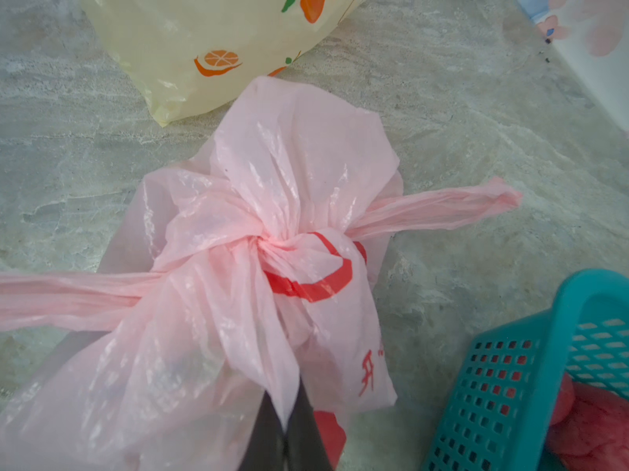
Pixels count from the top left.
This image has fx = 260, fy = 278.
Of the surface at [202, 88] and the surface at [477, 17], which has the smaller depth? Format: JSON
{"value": "surface at [202, 88]"}
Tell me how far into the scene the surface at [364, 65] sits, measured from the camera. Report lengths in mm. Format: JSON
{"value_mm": 319}
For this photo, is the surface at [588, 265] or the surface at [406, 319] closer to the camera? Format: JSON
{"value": "surface at [406, 319]"}
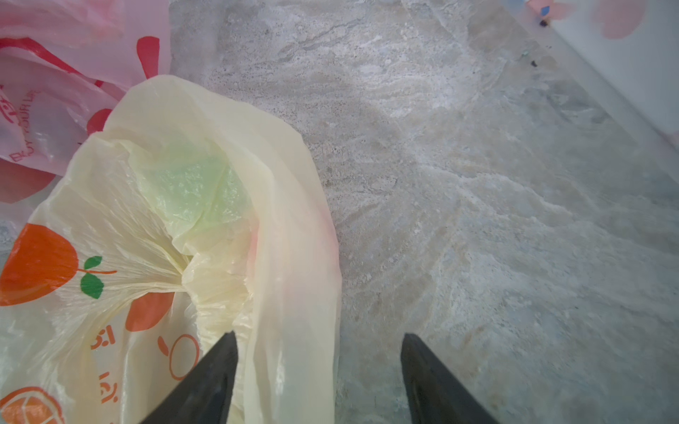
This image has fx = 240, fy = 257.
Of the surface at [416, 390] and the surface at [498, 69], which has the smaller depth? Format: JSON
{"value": "surface at [416, 390]"}
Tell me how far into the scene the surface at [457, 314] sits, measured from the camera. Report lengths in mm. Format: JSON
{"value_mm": 214}
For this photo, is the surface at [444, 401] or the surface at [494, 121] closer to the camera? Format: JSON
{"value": "surface at [444, 401]"}
